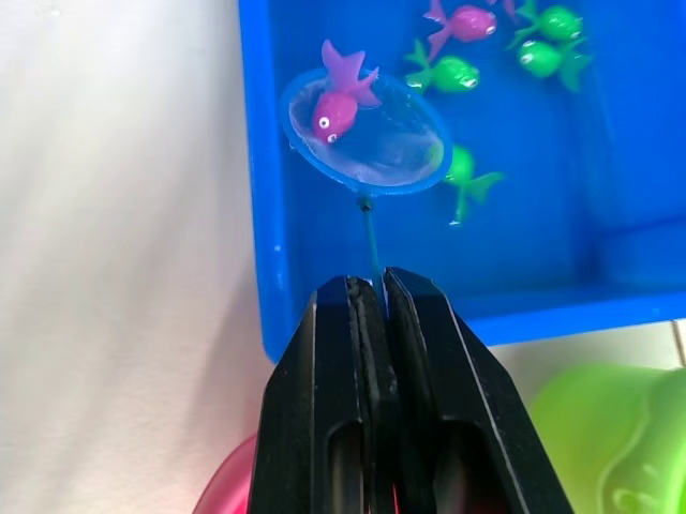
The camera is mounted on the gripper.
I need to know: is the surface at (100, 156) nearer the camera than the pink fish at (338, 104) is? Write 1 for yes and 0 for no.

0

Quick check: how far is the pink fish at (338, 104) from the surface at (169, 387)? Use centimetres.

15.7

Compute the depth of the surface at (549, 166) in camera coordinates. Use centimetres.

24.0

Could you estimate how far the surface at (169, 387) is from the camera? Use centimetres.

20.9

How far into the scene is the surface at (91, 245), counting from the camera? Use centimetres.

21.4

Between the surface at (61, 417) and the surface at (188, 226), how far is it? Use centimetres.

10.9

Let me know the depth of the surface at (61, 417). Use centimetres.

20.0

